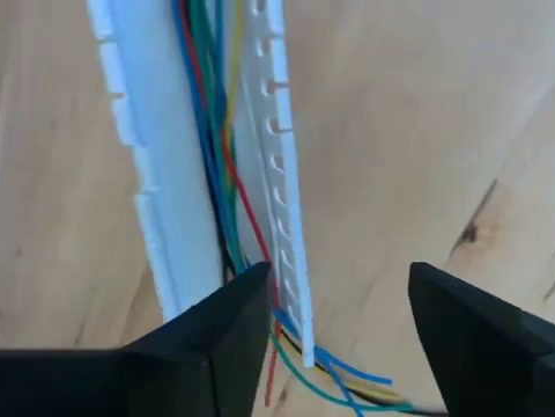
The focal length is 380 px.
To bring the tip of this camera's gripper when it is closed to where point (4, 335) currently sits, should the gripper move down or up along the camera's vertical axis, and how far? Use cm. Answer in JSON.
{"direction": "down", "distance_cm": 4.5}

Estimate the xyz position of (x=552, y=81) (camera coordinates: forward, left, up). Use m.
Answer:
(0.154, -0.118, 0.054)

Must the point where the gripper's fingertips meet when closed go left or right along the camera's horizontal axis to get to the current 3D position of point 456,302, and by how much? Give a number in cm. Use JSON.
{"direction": "right", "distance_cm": 2.2}

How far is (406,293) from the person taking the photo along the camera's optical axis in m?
0.182

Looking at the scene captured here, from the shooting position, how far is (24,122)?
0.561 ft

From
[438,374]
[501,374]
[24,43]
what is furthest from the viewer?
[24,43]

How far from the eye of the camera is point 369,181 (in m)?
0.170

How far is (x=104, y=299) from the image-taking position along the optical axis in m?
0.191

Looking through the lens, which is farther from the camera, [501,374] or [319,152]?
[319,152]

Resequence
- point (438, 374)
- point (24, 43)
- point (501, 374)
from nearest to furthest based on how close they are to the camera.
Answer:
1. point (501, 374)
2. point (438, 374)
3. point (24, 43)

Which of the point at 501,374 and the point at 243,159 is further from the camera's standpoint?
the point at 243,159

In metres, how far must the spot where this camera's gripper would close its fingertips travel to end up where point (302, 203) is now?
0.069

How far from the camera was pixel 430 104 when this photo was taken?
16.0cm

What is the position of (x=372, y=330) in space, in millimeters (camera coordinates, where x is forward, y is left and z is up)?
(188, -49, -62)

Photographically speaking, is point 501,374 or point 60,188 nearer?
point 501,374

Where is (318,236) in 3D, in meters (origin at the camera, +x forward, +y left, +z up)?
(0.178, -0.020, -0.014)

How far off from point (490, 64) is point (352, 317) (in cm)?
13.2

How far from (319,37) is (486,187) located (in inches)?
3.94

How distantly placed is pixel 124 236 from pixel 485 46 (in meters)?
0.182

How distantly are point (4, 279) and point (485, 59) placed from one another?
0.247 metres

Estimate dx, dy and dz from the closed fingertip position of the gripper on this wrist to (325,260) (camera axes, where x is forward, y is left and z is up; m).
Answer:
(0.072, -0.008, -0.005)

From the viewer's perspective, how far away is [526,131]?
16.0 cm

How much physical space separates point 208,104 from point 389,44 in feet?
0.263

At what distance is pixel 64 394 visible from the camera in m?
0.037

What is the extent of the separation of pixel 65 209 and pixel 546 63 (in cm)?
22.4

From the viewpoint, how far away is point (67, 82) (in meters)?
0.166

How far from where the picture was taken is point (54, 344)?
0.199 meters
